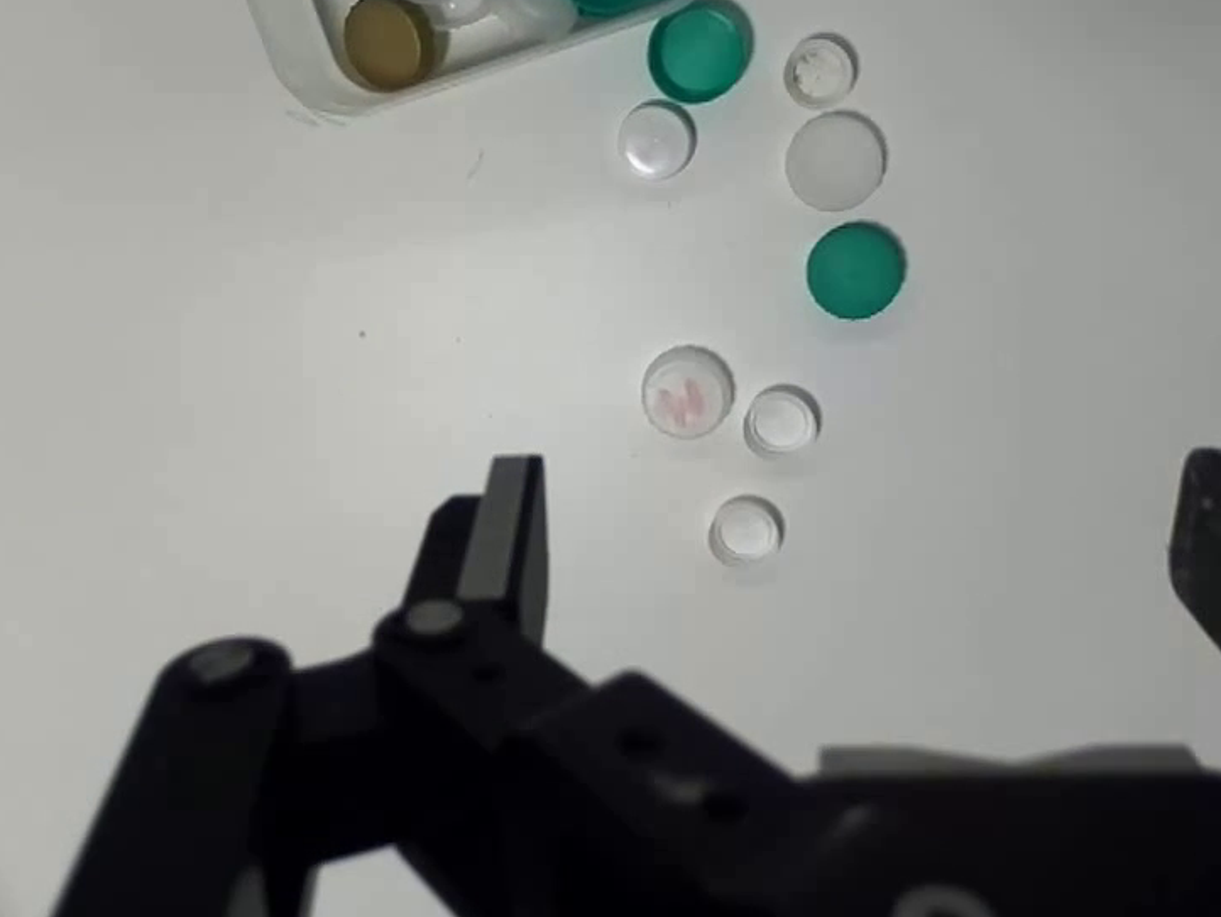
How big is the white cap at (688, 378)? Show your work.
True size ~ 4.2 cm
Edge pixels: (688, 345), (688, 439)
Size in pixels = 439 - 345 = 94 px
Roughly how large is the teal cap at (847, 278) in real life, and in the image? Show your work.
True size ~ 4.2 cm
Edge pixels: (820, 306), (892, 234)
Size in pixels = sqrt((892 - 820)**2 + (306 - 234)**2) = 102 px
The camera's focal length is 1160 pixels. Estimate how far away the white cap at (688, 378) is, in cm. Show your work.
Depth = focal length * true size / size in pixels = 1160 * 4.2 / 94 = 51.8 cm
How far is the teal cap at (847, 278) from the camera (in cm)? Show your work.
Depth = focal length * true size / size in pixels = 1160 * 4.2 / 102 = 47.8 cm
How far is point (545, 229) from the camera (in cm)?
50.4
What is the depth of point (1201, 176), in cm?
46.1
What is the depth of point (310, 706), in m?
0.112
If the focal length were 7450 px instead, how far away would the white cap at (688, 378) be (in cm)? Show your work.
Depth = focal length * true size / size in pixels = 7450 * 4.2 / 94 = 332.9 cm
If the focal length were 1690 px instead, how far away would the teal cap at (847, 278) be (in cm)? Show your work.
Depth = focal length * true size / size in pixels = 1690 * 4.2 / 102 = 69.6 cm
